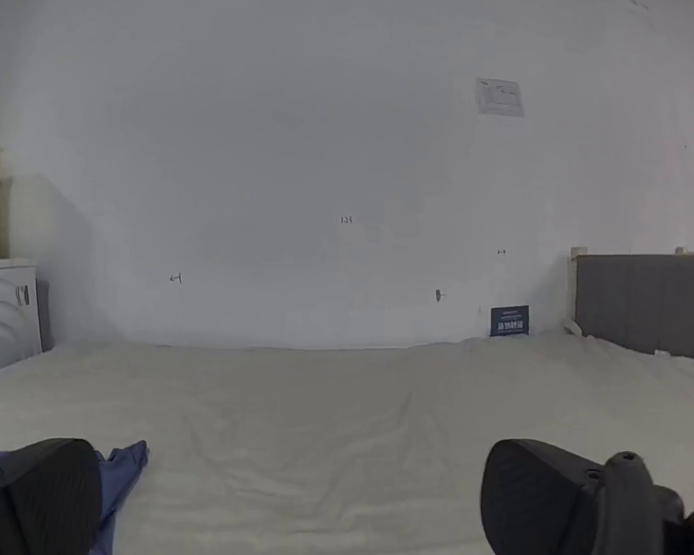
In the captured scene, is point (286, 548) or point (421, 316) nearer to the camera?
point (286, 548)

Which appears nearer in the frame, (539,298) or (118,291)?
(118,291)

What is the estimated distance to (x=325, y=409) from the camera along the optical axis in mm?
738

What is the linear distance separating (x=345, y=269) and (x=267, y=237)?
0.301m

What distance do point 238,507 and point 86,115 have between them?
1.598m

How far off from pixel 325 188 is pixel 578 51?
144.5 cm

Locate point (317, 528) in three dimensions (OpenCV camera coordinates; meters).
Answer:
(-0.025, 0.303, 0.381)

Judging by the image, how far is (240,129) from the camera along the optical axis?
127.1cm

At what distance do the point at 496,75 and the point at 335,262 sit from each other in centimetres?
104.5

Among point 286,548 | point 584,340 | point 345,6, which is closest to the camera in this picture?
point 286,548

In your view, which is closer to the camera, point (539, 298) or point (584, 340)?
point (584, 340)

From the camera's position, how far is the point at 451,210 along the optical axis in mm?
1353

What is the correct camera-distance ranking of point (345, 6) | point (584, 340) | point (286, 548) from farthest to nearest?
point (345, 6)
point (584, 340)
point (286, 548)

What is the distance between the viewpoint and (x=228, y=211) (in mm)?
1285

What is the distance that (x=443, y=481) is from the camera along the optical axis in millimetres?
479

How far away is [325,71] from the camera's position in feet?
4.216

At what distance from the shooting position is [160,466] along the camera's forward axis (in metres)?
0.467

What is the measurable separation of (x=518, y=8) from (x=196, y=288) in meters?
1.902

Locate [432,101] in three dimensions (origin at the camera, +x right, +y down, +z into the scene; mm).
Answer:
(350, -676, 1326)

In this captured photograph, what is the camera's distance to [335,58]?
1.285 metres

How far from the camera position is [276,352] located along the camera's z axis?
1.182 m

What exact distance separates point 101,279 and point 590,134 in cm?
220.0

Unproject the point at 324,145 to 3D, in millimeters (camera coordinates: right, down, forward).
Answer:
(-72, -482, 1301)
